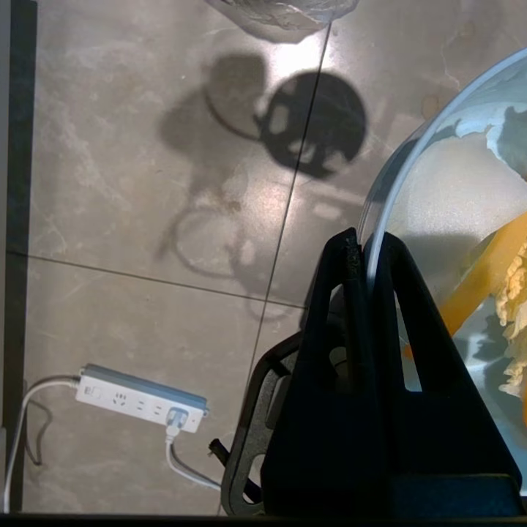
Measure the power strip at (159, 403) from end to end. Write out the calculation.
Real size ≈ 21.8 cm
Edges: (79, 380), (204, 417)
Apparent size = √((204 - 79)² + (417 - 380)²) = 130 px
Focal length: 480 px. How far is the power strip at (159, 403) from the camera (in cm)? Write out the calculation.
Depth = focal length × real size / apparent size = 480 × 21.8 / 130 = 80.5 cm
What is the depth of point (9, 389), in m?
0.801
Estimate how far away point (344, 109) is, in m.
0.705
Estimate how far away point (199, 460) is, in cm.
92.2
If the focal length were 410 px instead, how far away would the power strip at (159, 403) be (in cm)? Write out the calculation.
Depth = focal length × real size / apparent size = 410 × 21.8 / 130 = 68.8 cm
